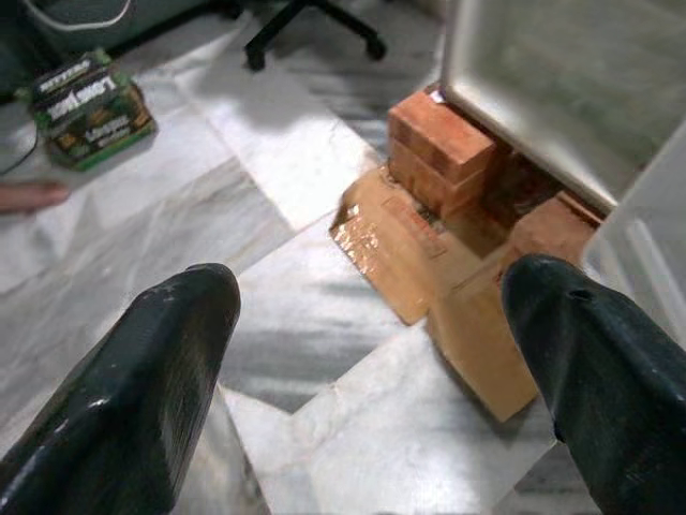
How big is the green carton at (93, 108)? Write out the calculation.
Physical size ≈ 24.6 cm
Edge pixels: (41, 135), (137, 87)
Size in the image = √((137 - 41)² + (135 - 87)²) = 107 px
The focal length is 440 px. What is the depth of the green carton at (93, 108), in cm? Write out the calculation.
Depth = focal length × physical size / size in the image = 440 × 24.6 / 107 = 101.2 cm
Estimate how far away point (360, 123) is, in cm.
112.3
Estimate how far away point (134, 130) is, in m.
1.133
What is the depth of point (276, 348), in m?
0.846
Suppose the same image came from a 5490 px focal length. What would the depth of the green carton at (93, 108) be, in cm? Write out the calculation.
Depth = focal length × physical size / size in the image = 5490 × 24.6 / 107 = 1262.2 cm
